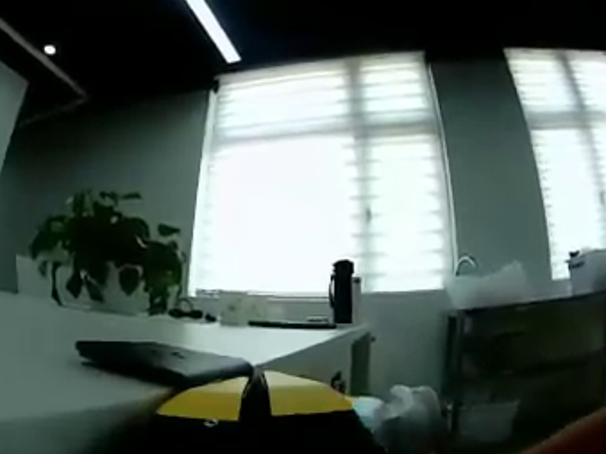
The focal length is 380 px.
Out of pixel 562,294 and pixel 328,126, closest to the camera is pixel 562,294.
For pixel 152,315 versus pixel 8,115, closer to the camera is pixel 152,315.
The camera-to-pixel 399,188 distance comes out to 2.4 m.
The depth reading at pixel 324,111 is 2.7 m.
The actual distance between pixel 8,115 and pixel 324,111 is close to 2.7 m.
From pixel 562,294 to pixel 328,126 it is 2.0 m.
